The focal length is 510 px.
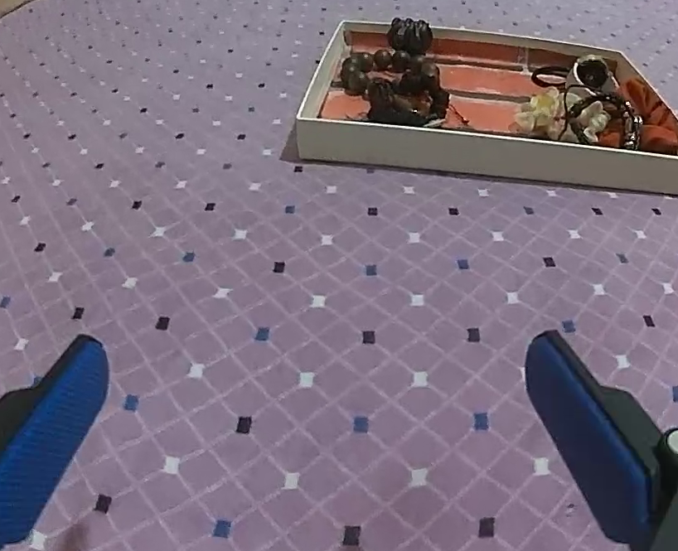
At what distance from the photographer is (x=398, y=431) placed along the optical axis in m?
0.222

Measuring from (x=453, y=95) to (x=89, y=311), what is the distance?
37.2 cm

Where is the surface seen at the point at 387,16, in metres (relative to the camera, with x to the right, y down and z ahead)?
(0.069, -0.347, 0.626)

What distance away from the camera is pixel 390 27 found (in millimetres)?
493

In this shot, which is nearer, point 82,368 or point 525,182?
point 82,368

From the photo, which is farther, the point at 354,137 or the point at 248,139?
the point at 248,139

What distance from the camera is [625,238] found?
307mm

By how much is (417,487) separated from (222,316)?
13.4 centimetres

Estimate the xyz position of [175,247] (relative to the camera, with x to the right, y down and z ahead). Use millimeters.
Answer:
(-101, -16, 305)

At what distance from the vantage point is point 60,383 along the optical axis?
8.8 cm

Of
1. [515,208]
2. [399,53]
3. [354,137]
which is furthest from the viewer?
[399,53]

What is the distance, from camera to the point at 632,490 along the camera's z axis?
6.6cm

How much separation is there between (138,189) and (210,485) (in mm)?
231

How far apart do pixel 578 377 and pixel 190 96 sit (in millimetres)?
466

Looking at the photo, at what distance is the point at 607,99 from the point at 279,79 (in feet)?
1.049

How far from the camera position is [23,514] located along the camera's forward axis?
0.226ft

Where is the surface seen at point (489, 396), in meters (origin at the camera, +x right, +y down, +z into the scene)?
(0.071, 0.059, 0.232)

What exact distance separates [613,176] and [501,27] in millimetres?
367

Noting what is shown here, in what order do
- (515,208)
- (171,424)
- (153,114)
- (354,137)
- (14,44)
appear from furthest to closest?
1. (14,44)
2. (153,114)
3. (354,137)
4. (515,208)
5. (171,424)

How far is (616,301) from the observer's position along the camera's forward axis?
0.267 metres

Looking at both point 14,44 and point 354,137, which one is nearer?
point 354,137

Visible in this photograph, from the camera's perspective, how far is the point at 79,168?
14.58 inches

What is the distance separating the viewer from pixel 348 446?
8.56 inches
